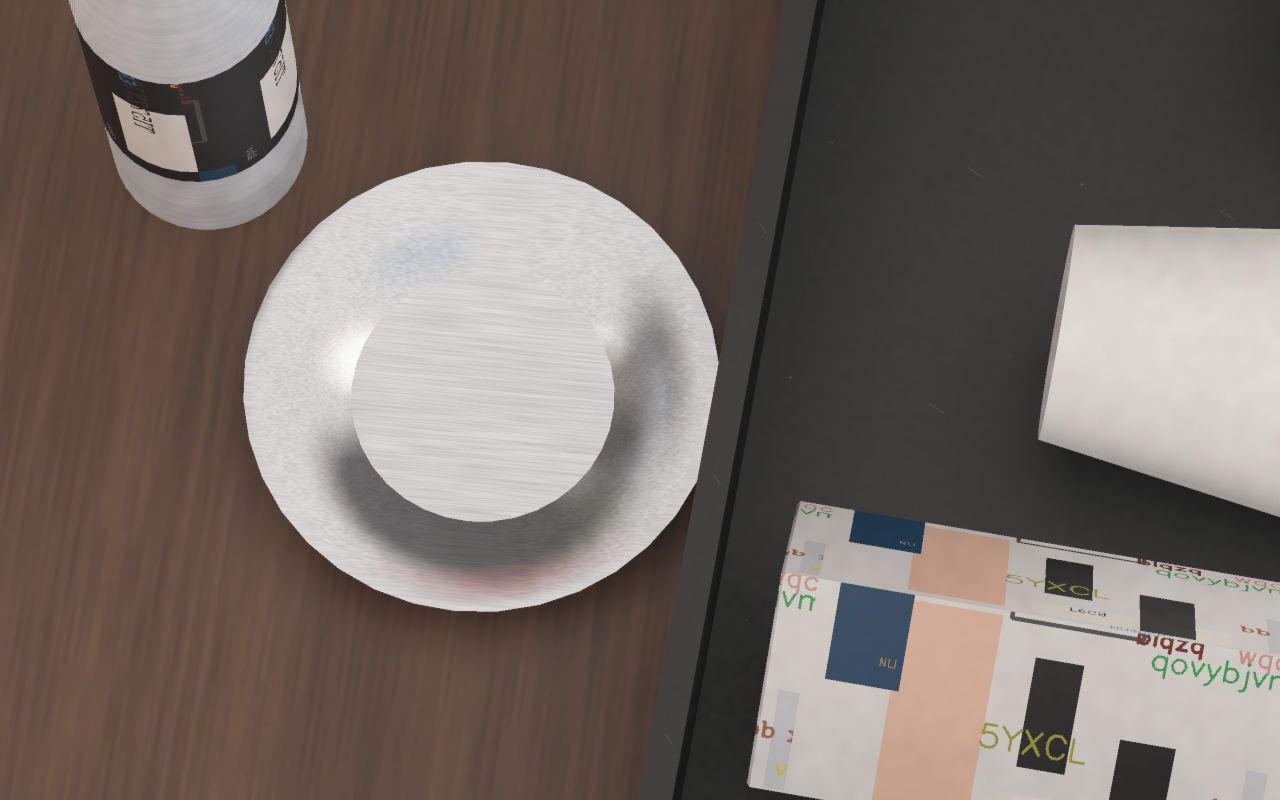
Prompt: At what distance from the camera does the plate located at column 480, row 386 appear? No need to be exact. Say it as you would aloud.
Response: One hundred forty centimetres.

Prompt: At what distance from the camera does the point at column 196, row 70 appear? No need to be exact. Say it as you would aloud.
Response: One hundred thirty-one centimetres.

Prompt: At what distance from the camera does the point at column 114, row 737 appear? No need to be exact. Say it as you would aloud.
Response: One hundred thirty-seven centimetres.

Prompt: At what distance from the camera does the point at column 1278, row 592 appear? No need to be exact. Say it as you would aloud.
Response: One hundred thirty-four centimetres.

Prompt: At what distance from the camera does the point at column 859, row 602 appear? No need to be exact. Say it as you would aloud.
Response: One hundred twenty-nine centimetres.

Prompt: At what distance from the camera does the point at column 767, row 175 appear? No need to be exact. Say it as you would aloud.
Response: One hundred thirty-five centimetres.

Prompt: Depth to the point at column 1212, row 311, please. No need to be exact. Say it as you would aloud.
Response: One hundred thirty-two centimetres.

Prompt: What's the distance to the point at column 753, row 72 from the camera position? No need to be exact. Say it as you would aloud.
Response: One hundred forty-four centimetres.

